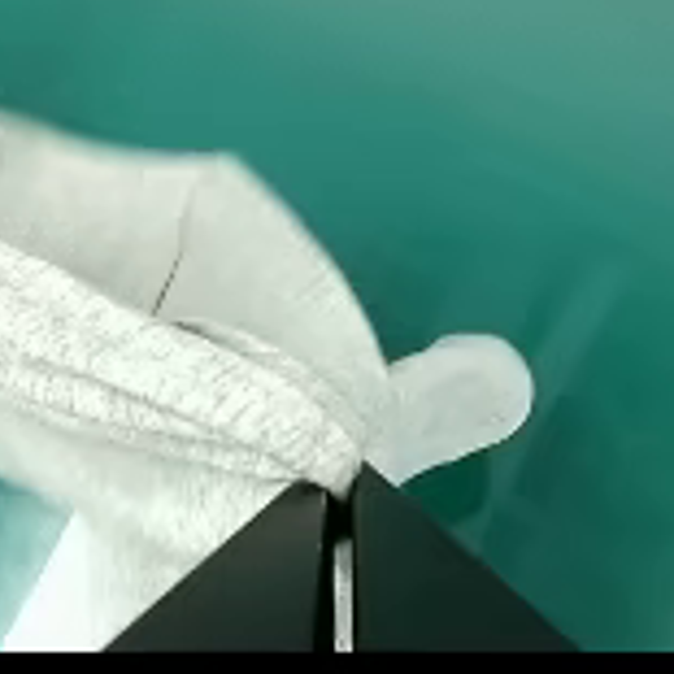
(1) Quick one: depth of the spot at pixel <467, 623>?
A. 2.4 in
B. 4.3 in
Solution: B
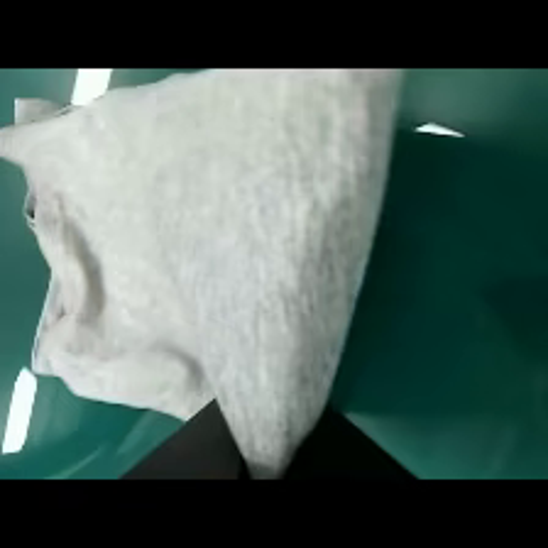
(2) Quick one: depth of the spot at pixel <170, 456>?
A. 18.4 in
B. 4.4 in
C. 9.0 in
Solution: B
